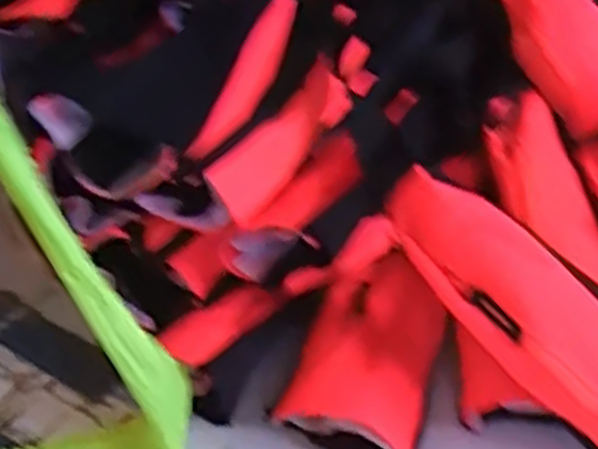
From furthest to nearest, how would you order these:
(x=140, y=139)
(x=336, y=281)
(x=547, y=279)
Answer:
(x=336, y=281) > (x=140, y=139) > (x=547, y=279)

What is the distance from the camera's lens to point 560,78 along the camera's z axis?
2.293 feet

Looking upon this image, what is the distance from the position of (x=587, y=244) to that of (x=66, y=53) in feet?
1.289

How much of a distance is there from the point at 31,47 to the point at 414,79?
29.7 cm

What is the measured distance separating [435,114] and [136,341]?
289 millimetres

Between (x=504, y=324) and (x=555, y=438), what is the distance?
0.100 metres

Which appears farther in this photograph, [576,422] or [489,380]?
[489,380]

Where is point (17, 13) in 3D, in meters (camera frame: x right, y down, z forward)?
(-0.170, -0.128, 0.534)

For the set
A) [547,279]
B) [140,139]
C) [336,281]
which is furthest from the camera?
[336,281]

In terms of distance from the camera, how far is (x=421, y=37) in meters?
0.698

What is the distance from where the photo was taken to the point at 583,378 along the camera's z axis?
0.515 metres

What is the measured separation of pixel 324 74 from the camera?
24.44 inches

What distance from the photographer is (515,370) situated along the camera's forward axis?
0.524 meters

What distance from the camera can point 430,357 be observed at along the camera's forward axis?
612mm

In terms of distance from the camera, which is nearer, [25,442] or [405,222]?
[405,222]

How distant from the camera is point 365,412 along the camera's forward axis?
0.564m

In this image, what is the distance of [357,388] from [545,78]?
1.028 ft

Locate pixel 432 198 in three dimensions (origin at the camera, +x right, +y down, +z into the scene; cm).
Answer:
(8.5, -1.6, 53.7)

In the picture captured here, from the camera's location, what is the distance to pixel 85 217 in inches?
23.12

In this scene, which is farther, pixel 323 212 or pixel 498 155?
pixel 498 155

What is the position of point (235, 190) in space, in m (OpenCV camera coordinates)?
(-0.043, -0.023, 0.578)

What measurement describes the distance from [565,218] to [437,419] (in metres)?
0.176

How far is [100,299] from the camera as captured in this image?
527 mm
